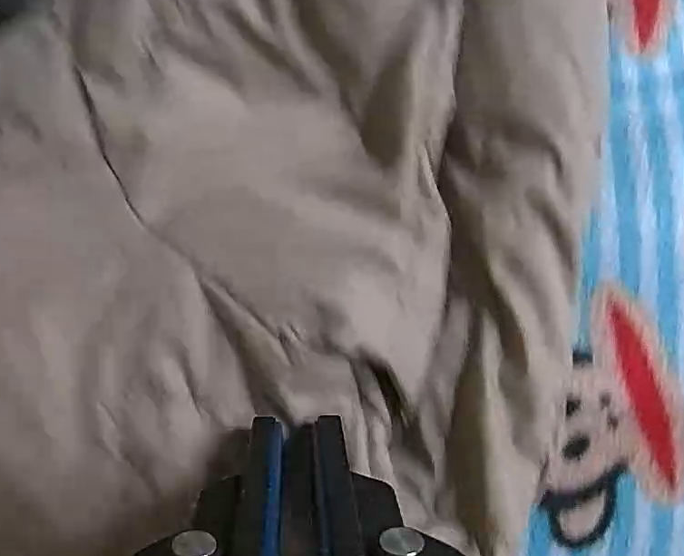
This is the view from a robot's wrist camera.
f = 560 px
- Range to the spot at 649,456? Give it in mm.
- ~171mm
- From where this photo was taken, how far away is the spot at 398,552? Give it in mm.
- ~76mm
- Range to the spot at 607,499? Give it in mm.
- ~171mm
- how far away is the spot at 609,478 from the camera in this shot
Give it in mm.
- ~173mm
- What's the range from the camera to the spot at 598,322? Give it in mm.
- ~186mm
- At what distance from the camera does the spot at 606,332 appear? Give it in mm.
- ~185mm
- Need depth of the spot at 581,356 from the camera. Give it in mm.
- ~186mm
